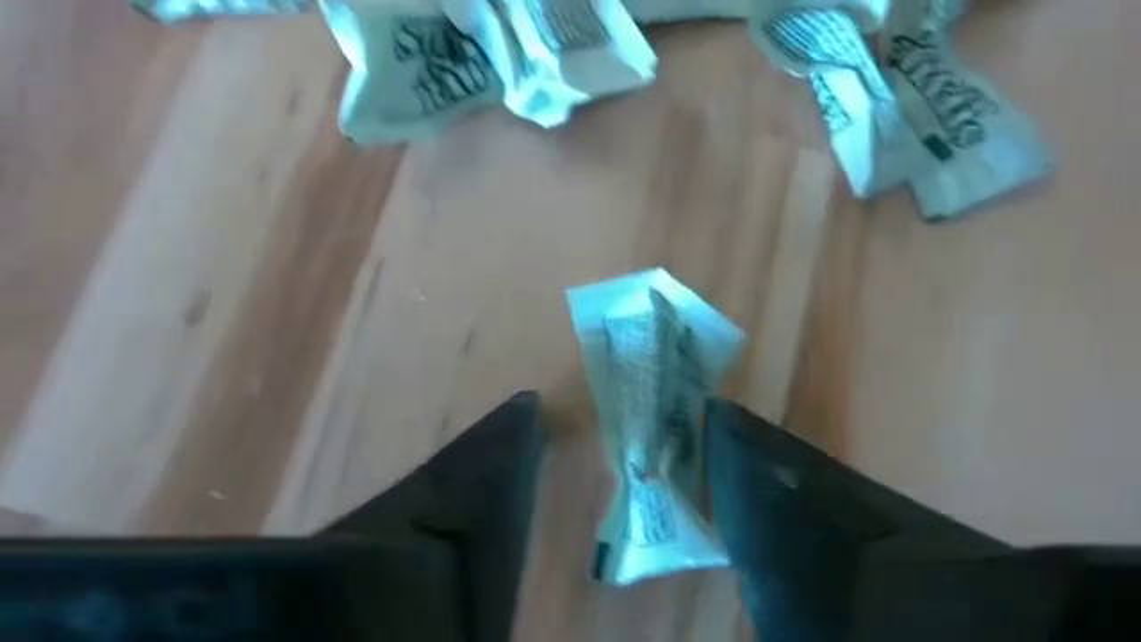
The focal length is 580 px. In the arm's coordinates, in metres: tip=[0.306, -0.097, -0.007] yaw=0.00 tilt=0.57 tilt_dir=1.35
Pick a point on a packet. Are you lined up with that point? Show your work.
Packet: at (660, 341)
Where the gripper would land: (628, 428)
Offset right in the image ≈ 0.006 m
Offset up in the image ≈ 0.016 m
Image right, in the arm's axes = (cos(yaw), sin(yaw)) = (cos(0.00), sin(0.00)) = (1.000, 0.000)
Image up, in the arm's axes = (-sin(yaw), cos(yaw)) = (0.000, 1.000)
Move = offset right · image right + offset up · image up = 0.006 · (1.000, 0.000) + 0.016 · (0.000, 1.000) = (0.006, 0.016) m
Target = tip + move = (0.306, -0.097) + (0.006, 0.016) = (0.312, -0.081) m
Length of the move = √(0.006² + 0.016²) = 0.017 m
Lined up (within 0.02 m)? 0.017 < 0.02, so yes
